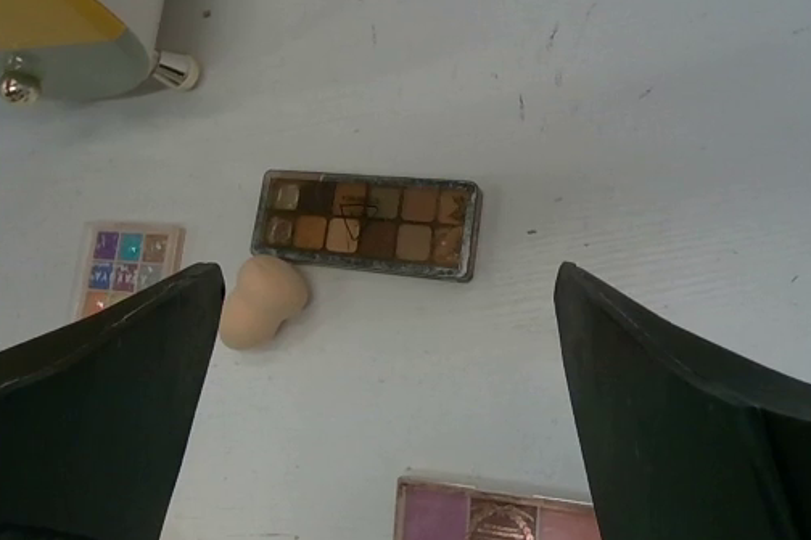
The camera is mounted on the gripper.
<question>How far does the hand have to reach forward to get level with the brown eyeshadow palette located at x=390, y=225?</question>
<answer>0.13 m</answer>
